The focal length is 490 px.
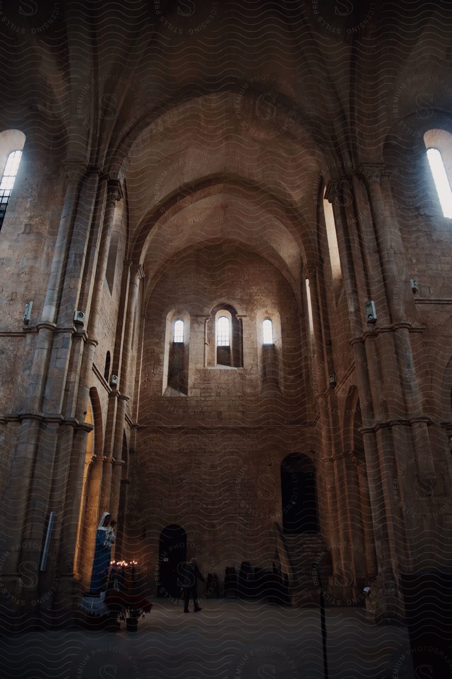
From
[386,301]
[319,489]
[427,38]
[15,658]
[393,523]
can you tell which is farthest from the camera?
[319,489]

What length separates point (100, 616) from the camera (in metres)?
7.52

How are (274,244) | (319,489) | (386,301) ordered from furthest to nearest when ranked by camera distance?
(274,244) > (319,489) > (386,301)

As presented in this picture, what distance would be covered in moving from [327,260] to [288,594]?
8.60 metres

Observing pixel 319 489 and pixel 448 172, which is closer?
pixel 448 172

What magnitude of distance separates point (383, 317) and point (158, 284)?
416 inches

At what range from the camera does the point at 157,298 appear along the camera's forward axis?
18.1 meters

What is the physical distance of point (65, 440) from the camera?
29.3ft

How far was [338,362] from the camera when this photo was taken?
12992 mm

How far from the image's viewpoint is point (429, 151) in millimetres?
12258

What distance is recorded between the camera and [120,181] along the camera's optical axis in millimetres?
12234

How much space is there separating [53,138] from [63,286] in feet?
14.6

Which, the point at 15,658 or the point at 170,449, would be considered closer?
the point at 15,658

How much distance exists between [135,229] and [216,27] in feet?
19.8

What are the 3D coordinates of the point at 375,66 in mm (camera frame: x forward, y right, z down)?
(11547, 3492, -6380)

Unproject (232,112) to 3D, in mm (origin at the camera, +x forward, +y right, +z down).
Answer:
(14016, 198, -6419)

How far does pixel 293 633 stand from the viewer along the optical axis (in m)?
7.33

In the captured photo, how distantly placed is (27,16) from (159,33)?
9.82 feet

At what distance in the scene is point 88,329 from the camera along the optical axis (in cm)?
1036

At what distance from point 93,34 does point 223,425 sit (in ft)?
37.0

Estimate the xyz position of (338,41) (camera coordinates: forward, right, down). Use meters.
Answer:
(11.55, 2.64, -6.96)

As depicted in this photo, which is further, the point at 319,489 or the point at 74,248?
the point at 319,489

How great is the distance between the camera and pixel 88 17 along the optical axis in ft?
36.3
